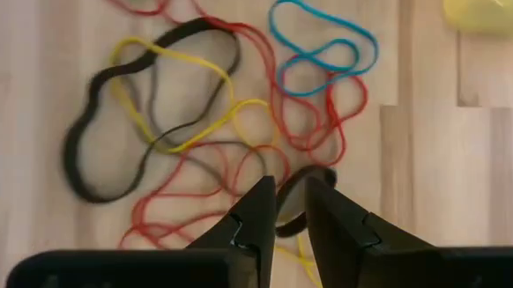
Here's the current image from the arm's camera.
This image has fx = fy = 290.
From where the picture was taken, the yellow bin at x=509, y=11 is about 6.7 inches away.
Relative to the end effector, the yellow bin falls on the right.
